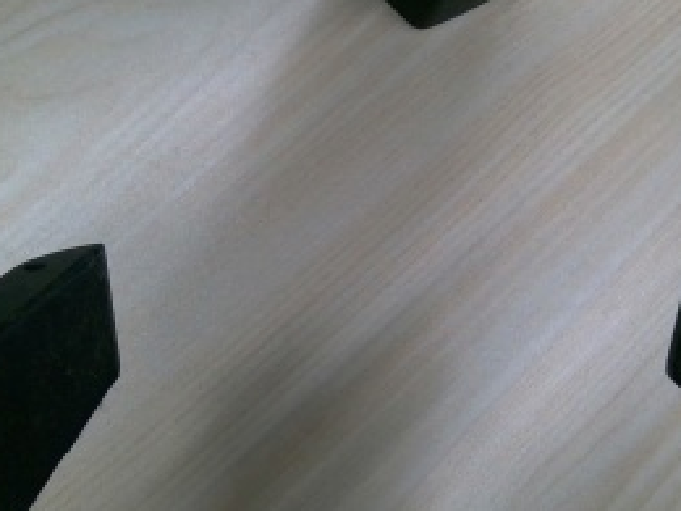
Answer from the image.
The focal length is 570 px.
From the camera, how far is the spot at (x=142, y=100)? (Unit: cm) Along the camera's viewing axis, the spot at (x=142, y=100) is 15.1 cm out.
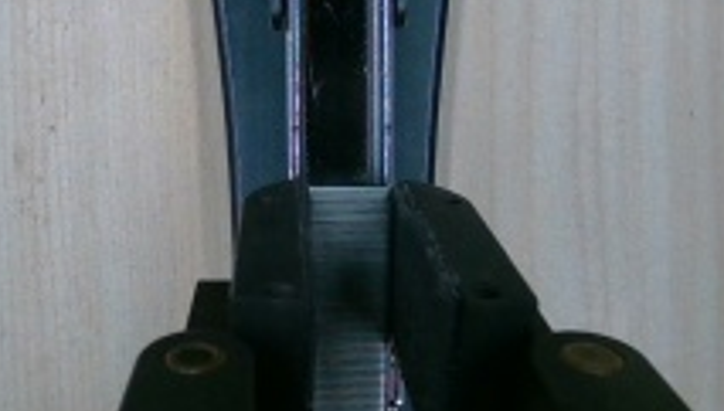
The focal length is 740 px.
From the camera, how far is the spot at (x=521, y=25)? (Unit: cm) Along the camera's viewing axis, the spot at (x=521, y=25) is 16.3 cm out.
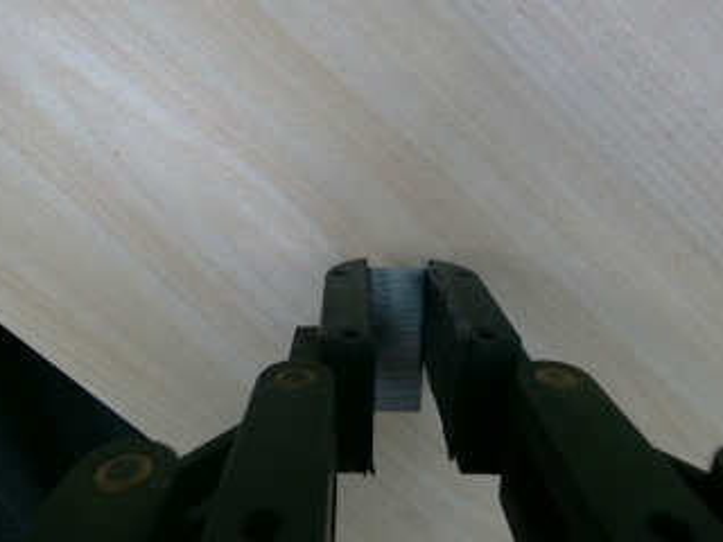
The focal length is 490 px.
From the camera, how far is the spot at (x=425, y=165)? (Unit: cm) Along the camera's viewing axis, the spot at (x=425, y=165) is 11.6 cm out.
